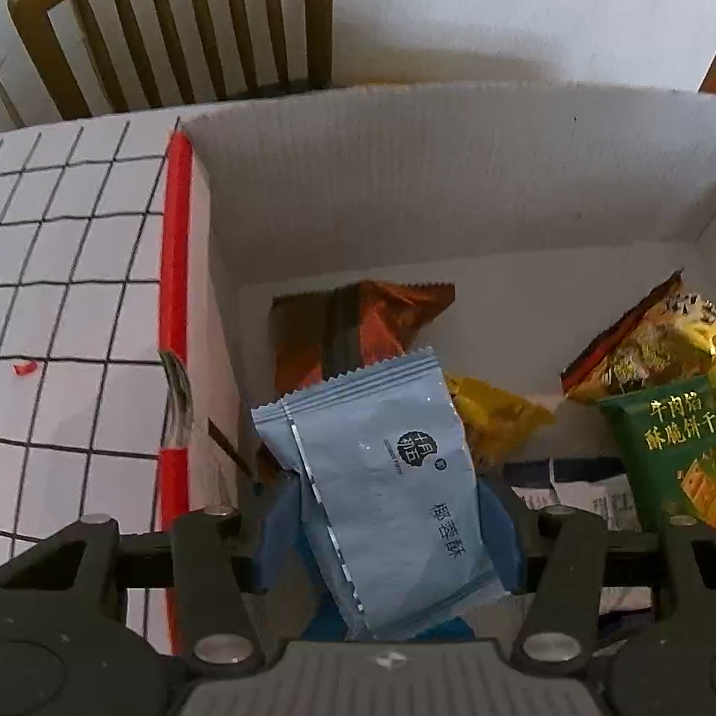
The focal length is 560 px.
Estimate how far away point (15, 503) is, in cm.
22.3
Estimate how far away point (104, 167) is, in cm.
31.5
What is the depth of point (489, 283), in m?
0.28
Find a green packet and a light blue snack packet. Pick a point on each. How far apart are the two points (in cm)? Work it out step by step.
Green packet: at (670, 430), depth ≈ 16.7 cm
Light blue snack packet: at (375, 440), depth ≈ 15.2 cm
Difference across the image ≈ 9.7 cm
Depth difference = 16.7 − 15.2 = 1.5 cm
Total distance = √(difference across the image² + depth difference²) = √(9.7² + 1.5²) = 9.8 cm
